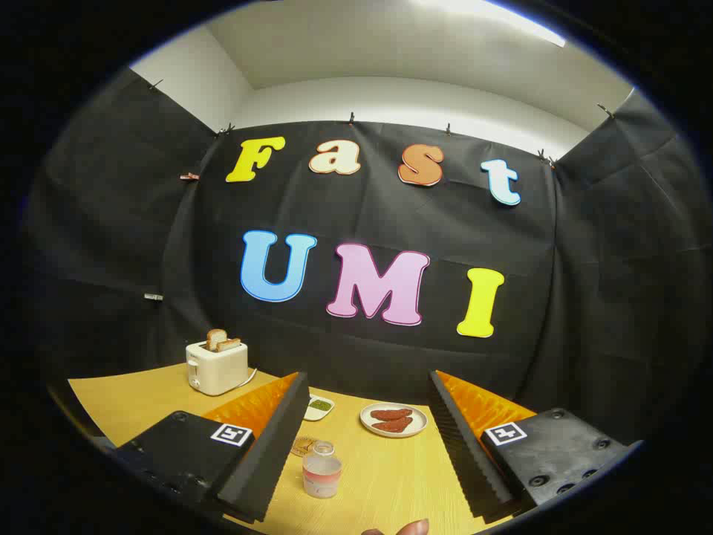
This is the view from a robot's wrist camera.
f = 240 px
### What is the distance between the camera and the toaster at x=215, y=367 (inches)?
21.4 inches

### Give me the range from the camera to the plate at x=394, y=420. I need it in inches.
22.2 inches

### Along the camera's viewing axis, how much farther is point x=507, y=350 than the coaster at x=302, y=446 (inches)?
14.9 inches

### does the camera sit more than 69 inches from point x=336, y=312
No

